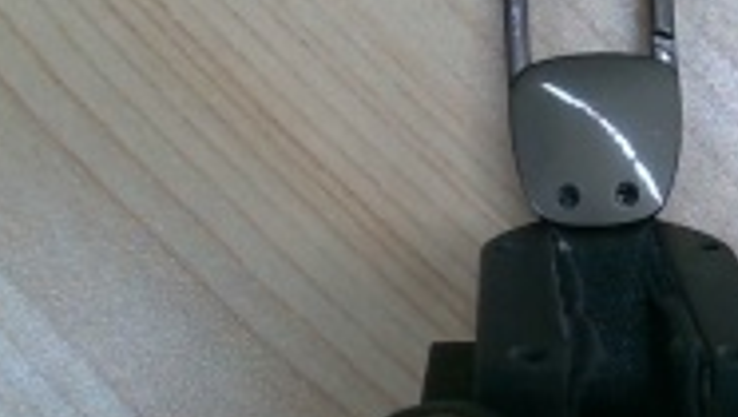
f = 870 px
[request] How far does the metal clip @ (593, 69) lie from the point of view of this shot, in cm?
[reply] around 8.4 centimetres
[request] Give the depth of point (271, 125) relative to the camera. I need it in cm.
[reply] around 11.8 centimetres
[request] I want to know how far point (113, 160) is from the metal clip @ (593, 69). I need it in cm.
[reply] around 6.7 centimetres
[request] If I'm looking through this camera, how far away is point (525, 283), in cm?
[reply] around 8.2 centimetres
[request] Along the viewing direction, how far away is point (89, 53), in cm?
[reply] around 12.3 centimetres
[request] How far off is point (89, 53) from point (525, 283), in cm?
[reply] around 7.1 centimetres
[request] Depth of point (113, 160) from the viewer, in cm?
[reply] around 12.2 centimetres
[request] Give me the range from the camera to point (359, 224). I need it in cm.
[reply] around 11.5 centimetres
